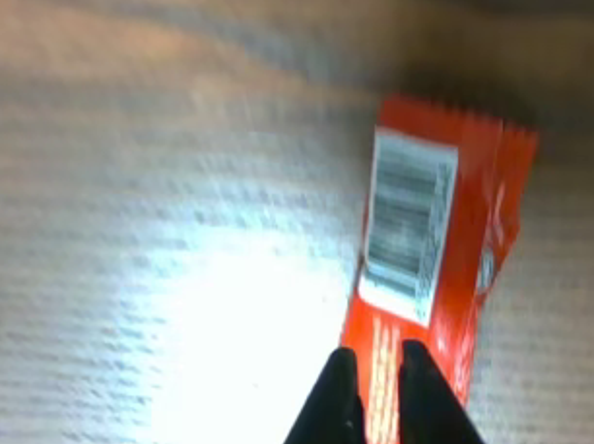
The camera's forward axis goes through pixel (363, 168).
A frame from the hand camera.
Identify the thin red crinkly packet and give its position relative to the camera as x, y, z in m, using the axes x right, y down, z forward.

(0.017, -0.002, 0.118)

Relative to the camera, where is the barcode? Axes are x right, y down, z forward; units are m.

(0.010, -0.001, 0.118)

